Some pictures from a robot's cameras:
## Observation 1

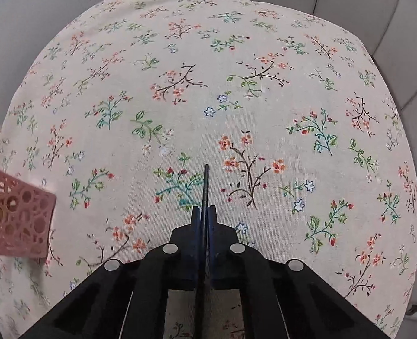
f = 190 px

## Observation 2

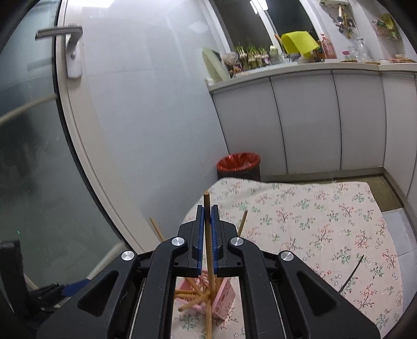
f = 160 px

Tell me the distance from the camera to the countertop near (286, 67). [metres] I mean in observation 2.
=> 0.688 m
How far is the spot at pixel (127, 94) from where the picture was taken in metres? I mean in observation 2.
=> 0.471 m
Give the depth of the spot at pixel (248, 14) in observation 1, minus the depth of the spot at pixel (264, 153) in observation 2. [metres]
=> -0.810 m
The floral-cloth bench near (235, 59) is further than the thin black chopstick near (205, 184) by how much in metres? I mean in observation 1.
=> 0.042 m
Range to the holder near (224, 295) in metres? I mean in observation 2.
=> 0.209 m
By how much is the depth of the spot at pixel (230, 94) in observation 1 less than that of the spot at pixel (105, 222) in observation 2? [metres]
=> 0.136 m
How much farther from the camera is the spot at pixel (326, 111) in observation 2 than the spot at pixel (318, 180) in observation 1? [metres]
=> 0.580 m
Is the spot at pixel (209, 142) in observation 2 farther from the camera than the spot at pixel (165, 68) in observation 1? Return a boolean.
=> true
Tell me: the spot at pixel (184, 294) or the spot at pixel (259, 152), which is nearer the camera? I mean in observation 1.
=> the spot at pixel (184, 294)
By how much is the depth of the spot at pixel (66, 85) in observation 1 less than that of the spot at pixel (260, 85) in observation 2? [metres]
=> 0.636 m
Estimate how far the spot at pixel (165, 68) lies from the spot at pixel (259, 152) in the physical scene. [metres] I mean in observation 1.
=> 0.132 m
